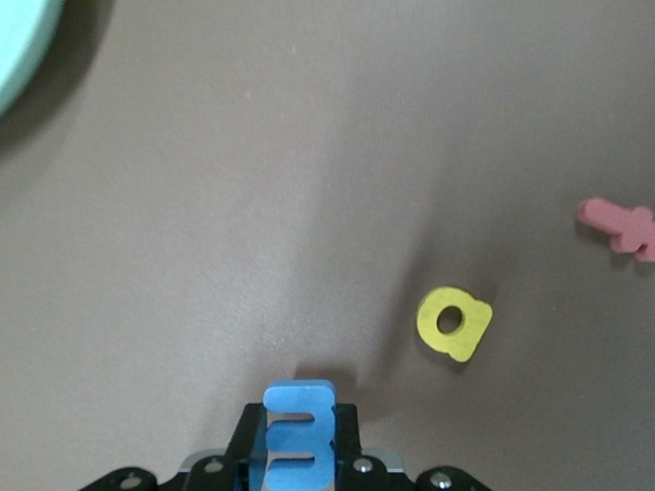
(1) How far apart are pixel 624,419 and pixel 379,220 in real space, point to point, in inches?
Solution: roughly 4.7 inches
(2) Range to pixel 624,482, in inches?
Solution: Its depth is about 6.6 inches.
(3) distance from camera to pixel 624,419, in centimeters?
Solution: Close to 17.0 centimeters.
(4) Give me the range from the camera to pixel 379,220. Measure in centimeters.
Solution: Approximately 18.3 centimeters.
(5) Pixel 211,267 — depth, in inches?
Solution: It's roughly 7.4 inches from the lens.
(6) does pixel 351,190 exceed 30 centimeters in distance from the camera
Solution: No
